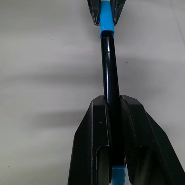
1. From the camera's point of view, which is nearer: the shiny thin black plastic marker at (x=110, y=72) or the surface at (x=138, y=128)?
The surface at (x=138, y=128).
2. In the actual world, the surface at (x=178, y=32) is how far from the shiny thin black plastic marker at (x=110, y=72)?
About 9.8 in.
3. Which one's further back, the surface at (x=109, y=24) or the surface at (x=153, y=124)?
The surface at (x=109, y=24).
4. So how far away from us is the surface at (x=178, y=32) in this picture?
About 11.0 in.
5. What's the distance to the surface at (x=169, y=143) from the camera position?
About 2.5 in.
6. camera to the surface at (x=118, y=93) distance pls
About 3.7 in.
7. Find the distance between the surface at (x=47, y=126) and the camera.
About 5.9 in.
